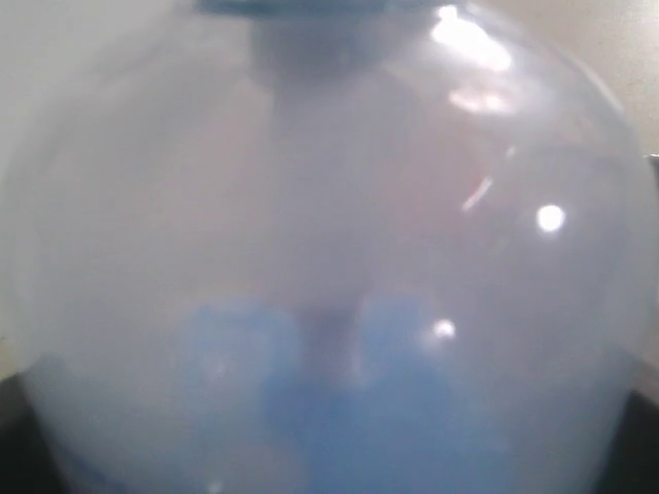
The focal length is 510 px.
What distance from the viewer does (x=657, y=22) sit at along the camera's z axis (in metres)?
0.358
